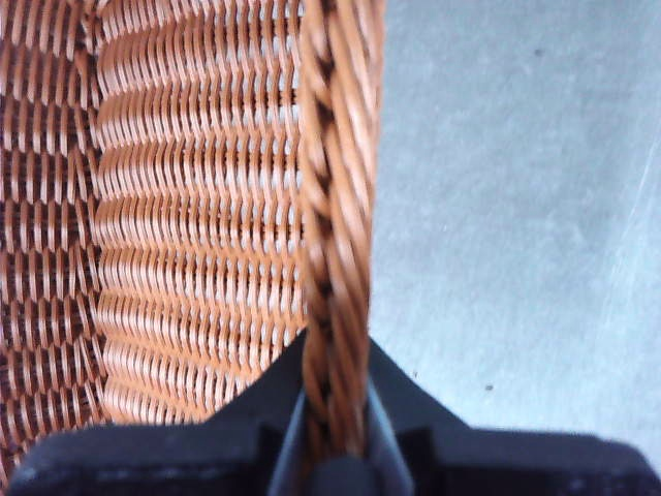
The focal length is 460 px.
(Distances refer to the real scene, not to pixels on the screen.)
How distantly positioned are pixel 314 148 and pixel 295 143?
97 millimetres

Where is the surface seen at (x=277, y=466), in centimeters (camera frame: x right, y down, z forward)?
(-0.8, 3.0, 6.4)

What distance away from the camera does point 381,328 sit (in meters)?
0.36

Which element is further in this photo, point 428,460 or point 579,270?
point 579,270

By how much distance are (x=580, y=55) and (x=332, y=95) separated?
32.1 centimetres

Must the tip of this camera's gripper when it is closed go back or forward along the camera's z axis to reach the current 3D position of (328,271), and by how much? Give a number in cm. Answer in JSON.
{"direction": "back", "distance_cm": 4.3}

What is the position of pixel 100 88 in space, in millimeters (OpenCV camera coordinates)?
(-123, -82, 242)

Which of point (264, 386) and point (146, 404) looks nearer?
point (264, 386)

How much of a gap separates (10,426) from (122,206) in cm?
11.8

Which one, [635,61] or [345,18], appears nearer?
[345,18]

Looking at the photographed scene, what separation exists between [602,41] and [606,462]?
36.0 cm

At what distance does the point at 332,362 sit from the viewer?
0.299ft

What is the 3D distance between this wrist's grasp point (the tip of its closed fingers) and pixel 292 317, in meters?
0.05

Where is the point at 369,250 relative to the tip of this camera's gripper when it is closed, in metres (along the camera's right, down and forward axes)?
(0.006, -0.025, -0.044)

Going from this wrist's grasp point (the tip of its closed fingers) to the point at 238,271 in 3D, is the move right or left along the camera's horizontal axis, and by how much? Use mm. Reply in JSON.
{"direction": "left", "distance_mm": 43}

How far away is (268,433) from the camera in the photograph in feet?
0.19

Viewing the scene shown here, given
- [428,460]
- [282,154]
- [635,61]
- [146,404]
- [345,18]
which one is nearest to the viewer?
[428,460]

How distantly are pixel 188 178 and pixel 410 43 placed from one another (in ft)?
0.78

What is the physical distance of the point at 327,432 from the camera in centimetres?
9.3

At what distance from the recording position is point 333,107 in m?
0.09

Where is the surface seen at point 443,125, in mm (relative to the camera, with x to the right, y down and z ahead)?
(80, -92, 355)

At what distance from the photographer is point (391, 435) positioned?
72 mm

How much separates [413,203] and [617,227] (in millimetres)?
139

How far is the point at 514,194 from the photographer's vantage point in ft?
1.11

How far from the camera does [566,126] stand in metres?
0.33

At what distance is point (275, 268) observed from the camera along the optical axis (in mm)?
188

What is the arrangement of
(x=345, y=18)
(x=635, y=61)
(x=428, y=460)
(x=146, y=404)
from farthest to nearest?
(x=635, y=61) > (x=146, y=404) > (x=345, y=18) > (x=428, y=460)
